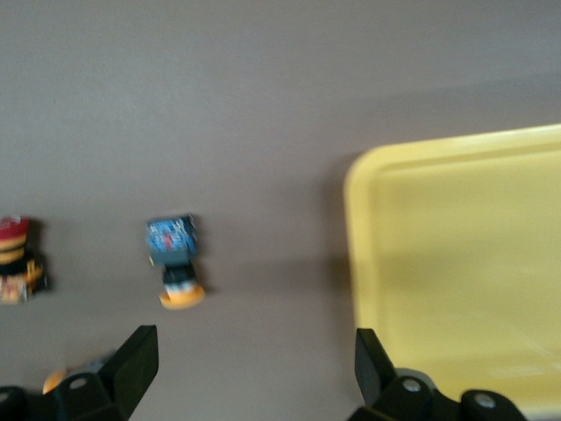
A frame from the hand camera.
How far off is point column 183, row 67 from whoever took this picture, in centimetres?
about 28.5 cm
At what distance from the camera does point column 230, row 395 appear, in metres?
about 0.349 m
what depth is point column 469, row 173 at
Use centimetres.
about 29.3 cm
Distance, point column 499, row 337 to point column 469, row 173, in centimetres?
about 16.5 cm
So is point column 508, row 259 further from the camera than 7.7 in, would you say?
yes
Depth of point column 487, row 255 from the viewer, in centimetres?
about 30.8 cm
